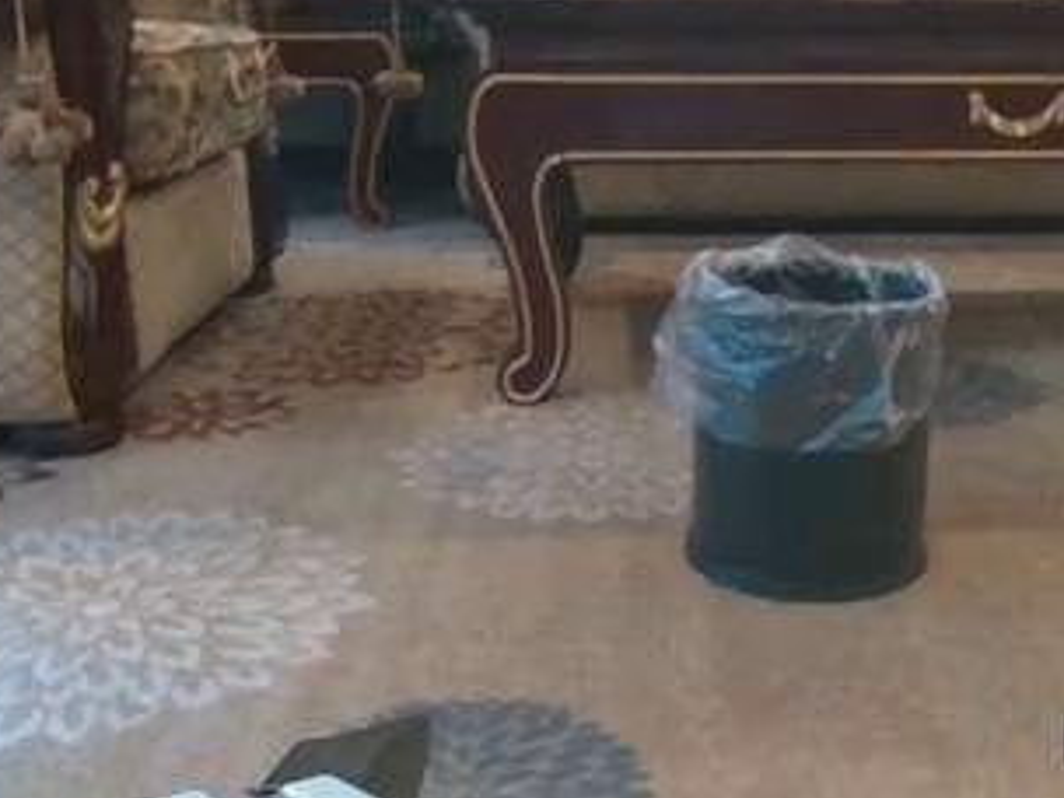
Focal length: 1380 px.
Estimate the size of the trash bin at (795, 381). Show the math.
Real size ≈ 35.0 cm
Endpoints: (776, 597), (808, 238)
Size in pixels = √((808 − 776)² + (597 − 238)²) = 360 px
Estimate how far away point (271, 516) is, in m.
1.41
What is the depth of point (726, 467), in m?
1.22
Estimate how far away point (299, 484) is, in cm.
150.2
